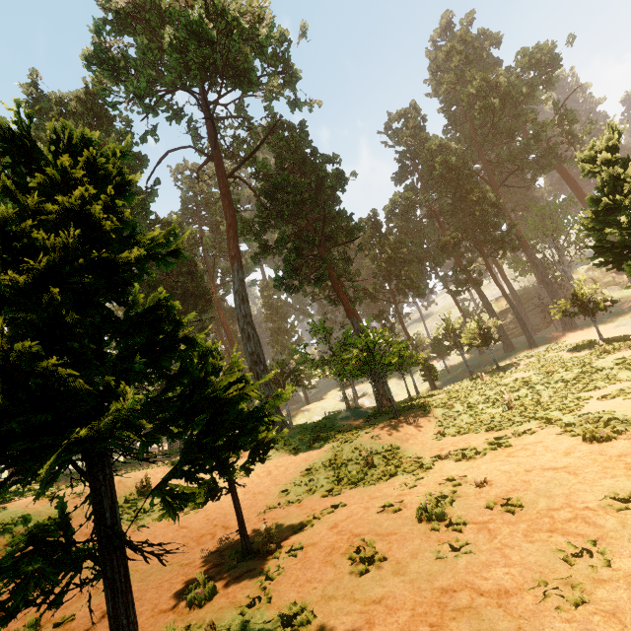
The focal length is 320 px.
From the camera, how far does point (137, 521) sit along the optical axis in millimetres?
12969

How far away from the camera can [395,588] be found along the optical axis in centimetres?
559

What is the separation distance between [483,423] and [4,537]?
18648 millimetres

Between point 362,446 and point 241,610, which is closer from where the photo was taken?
point 241,610

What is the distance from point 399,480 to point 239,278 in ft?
64.8

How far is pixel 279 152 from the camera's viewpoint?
101 ft

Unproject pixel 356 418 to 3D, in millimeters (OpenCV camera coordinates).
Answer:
(2713, 6832, 20922)

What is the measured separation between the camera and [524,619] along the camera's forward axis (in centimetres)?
427

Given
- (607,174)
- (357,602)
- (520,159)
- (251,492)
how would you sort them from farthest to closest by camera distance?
(520,159), (607,174), (251,492), (357,602)

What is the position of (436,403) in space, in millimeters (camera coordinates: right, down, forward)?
(6813, 4978, 17797)

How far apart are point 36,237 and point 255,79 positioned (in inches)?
1194

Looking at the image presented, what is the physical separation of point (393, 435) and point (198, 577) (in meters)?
10.1

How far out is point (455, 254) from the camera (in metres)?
38.9

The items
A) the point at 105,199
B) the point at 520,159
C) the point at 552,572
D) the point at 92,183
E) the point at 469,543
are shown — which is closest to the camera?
the point at 105,199

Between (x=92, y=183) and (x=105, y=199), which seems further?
(x=92, y=183)

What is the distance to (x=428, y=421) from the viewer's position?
16.2m

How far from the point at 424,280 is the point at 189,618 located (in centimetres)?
4637

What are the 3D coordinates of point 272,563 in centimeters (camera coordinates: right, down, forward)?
(-105, 609, 775)

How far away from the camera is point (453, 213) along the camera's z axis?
41.0 metres

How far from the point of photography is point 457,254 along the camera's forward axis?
40.2 metres

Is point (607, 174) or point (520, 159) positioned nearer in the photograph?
point (607, 174)

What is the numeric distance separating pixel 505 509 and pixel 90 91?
143 feet

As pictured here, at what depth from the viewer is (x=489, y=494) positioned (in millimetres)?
7832
